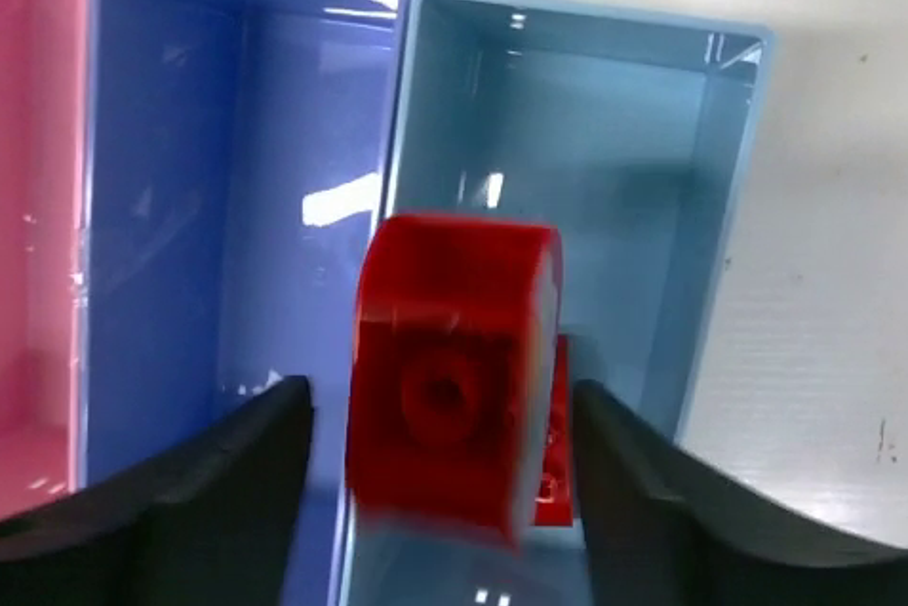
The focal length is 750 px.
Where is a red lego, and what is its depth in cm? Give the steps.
Position in the image: (457, 290)
Edge pixels: (440, 525), (465, 217)
Apparent size = √((465 − 440)² + (525 − 217)²) = 309 px
Real size ≈ 5.6 cm
Depth = focal length × real size ÷ apparent size = 750 × 5.6 ÷ 309 = 13.6 cm
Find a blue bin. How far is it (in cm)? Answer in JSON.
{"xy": [246, 75], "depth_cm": 23.5}
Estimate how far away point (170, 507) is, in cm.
8.3
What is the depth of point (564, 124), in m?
0.221
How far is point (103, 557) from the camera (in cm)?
6.7
